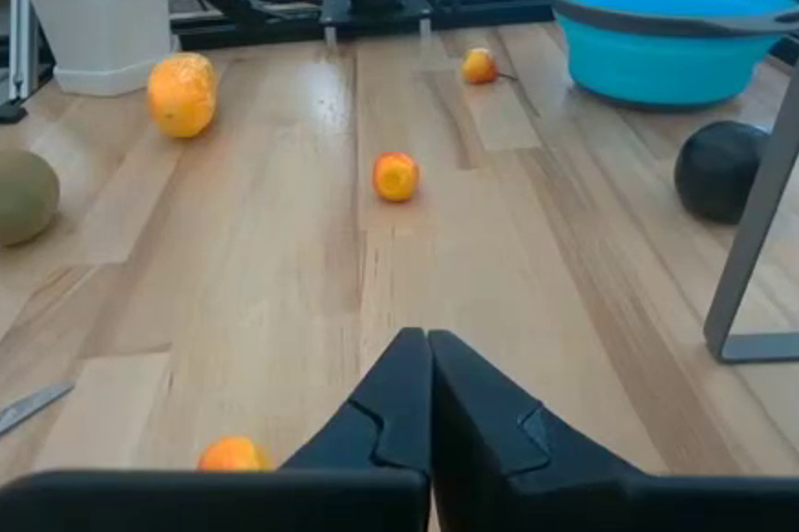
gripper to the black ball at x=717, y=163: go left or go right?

With respect to the fingers, the black ball at x=717, y=163 is located on the right.

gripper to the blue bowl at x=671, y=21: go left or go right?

With respect to the fingers, the blue bowl at x=671, y=21 is located on the right.

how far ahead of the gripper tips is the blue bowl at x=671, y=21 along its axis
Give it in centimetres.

In the pointing direction, the distance still to close between the jaws and the blue bowl at x=671, y=21 is 32.7 cm.

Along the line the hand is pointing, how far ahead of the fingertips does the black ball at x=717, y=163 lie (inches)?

Along the gripper's pointing direction, the black ball at x=717, y=163 lies ahead of the fingertips by 8.8 in.

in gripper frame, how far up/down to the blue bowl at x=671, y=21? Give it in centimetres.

For the arm to point straight at the blue bowl at x=671, y=21, its up/down shift in the end effector's frame is 6.1 cm up.

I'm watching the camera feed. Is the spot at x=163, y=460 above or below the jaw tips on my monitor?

In the picture, the spot at x=163, y=460 is below the jaw tips.

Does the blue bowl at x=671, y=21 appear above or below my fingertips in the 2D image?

In the 2D image, the blue bowl at x=671, y=21 is above the fingertips.

